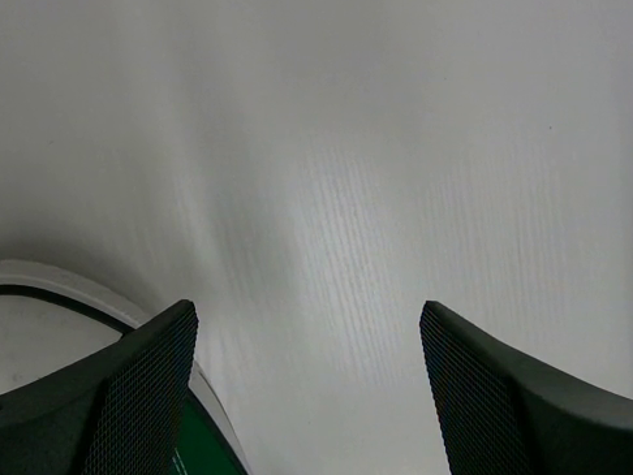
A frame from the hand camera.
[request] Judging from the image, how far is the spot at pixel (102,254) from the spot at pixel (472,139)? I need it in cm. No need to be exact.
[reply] 19 cm
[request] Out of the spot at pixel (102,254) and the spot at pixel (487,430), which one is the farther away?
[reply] The spot at pixel (102,254)
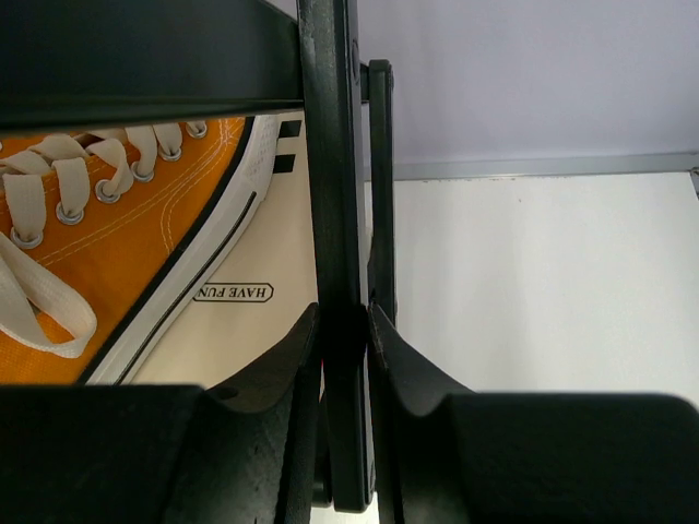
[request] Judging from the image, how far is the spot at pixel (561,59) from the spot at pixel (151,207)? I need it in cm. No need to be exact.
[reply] 37 cm
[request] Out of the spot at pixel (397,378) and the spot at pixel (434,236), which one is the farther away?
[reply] The spot at pixel (434,236)
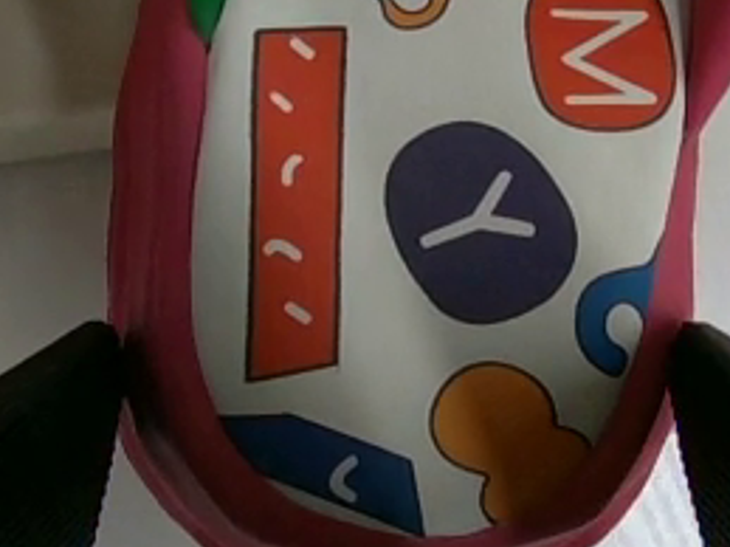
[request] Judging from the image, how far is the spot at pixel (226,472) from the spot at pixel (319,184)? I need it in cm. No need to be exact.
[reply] 4 cm
